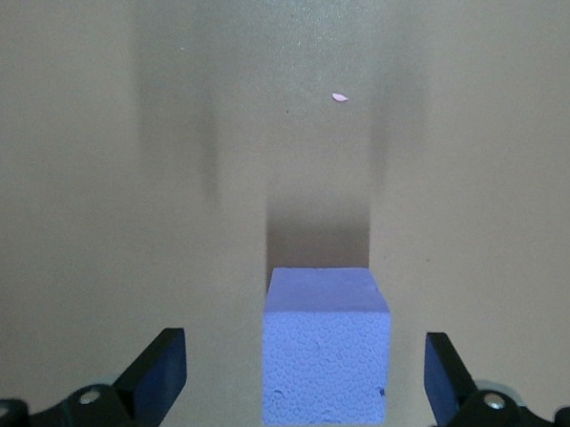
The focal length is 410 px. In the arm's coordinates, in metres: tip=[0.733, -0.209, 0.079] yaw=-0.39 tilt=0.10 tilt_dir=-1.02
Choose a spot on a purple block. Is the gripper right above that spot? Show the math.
Purple block: at (326, 319)
Where the gripper would land: (305, 327)
Error right in the image: about 0.011 m
Error up in the image: about 0.003 m
Image right, in the arm's axes = (cos(yaw), sin(yaw)) = (cos(-0.39), sin(-0.39)) = (0.925, -0.380)
Image up, in the arm's axes = (-sin(yaw), cos(yaw)) = (0.380, 0.925)
Move = error right * image right + error up * image up = 0.011 * (0.925, -0.380) + 0.003 * (0.380, 0.925) = (0.011, -0.001) m
New position = tip + move = (0.733, -0.209) + (0.011, -0.001) = (0.744, -0.210) m
Distance to move = sqrt(0.011^2 + (-0.001)^2) = 0.011 m
Lined up (within 0.02 m)? 0.011 < 0.02, so yes
